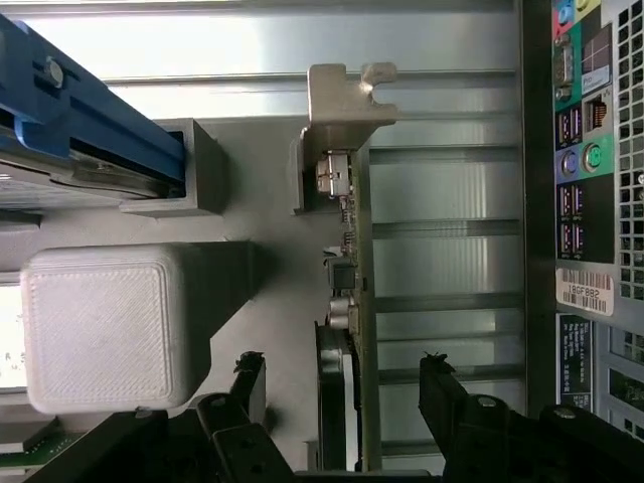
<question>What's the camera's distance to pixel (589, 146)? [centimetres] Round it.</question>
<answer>Maybe 17 cm.</answer>
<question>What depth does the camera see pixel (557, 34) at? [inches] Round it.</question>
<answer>Close to 7 in.</answer>
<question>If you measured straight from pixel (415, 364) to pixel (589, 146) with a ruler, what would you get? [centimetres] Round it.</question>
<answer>Roughly 13 cm in a straight line.</answer>
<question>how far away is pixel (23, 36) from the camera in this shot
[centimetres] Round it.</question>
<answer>It's roughly 7 cm from the lens.</answer>
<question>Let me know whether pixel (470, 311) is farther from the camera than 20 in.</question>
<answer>no</answer>
